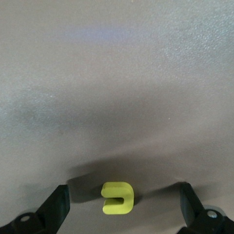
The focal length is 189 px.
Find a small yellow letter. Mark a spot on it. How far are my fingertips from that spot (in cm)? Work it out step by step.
Where the fingertips would meet: at (125, 186), depth ~ 16.4 cm
Small yellow letter: at (118, 198), depth ~ 14.8 cm
Ahead = object depth - fingertip depth = 14.8 - 16.4 = -1.6 cm
Right of the fingertips ~ -0.4 cm
Down from the fingertips ~ 0.4 cm
Distance = sqrt(ahead**2 + right**2 + down**2) = sqrt((-1.6)**2 + (-0.4)**2 + 0.4**2) = 1.7 cm
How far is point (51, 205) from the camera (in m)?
0.118
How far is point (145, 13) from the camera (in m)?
0.120
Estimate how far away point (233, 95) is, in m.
0.129
